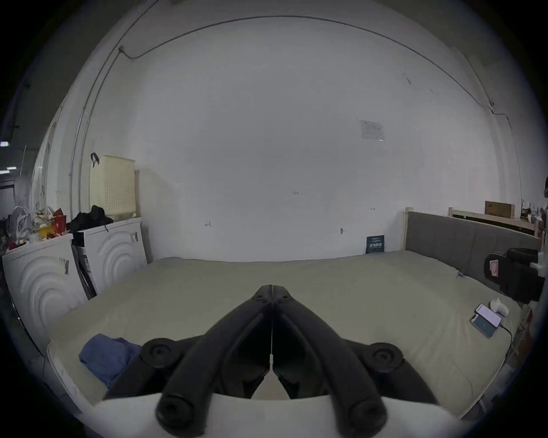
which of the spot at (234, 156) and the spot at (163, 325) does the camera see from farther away I think the spot at (234, 156).
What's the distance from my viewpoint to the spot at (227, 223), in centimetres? 112.1 centimeters.
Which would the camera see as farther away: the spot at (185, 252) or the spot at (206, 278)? The spot at (185, 252).
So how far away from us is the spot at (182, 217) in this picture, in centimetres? About 112.2 centimeters from the camera.
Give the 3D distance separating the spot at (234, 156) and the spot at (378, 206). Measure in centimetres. Straight line: 114.2 centimeters.
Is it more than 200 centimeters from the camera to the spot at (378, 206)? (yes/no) No.
